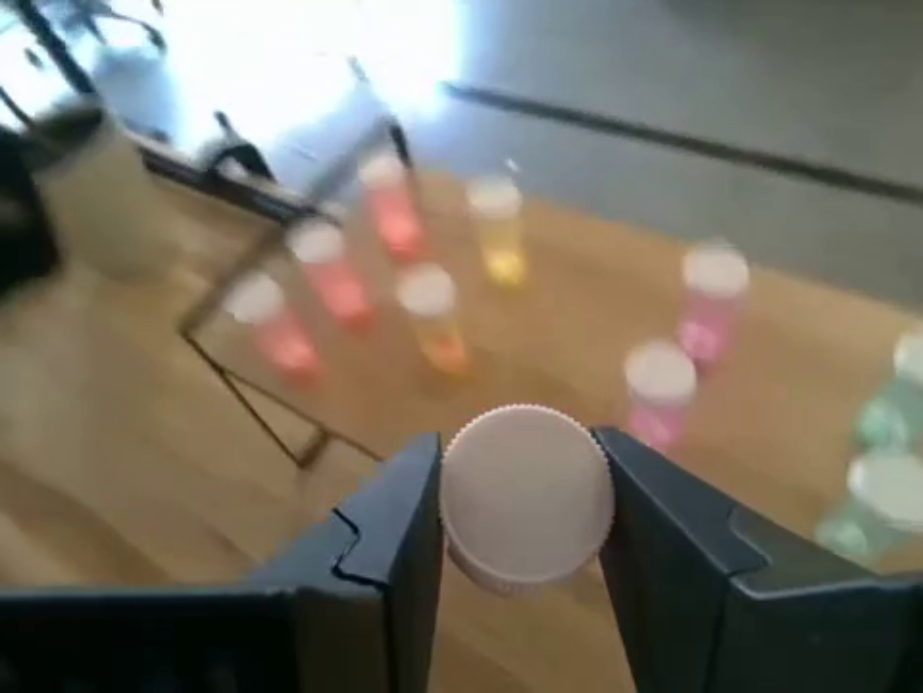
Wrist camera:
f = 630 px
### is the white cap located at (662, 376) over 0.5 inches wide
True or false?
true

### Along the viewing direction, how far away is the pink bottle located at (712, 266)?
approx. 10.8 inches

### What depth would a depth sensor at the camera report for the white cap located at (662, 376)?
approx. 9.7 inches

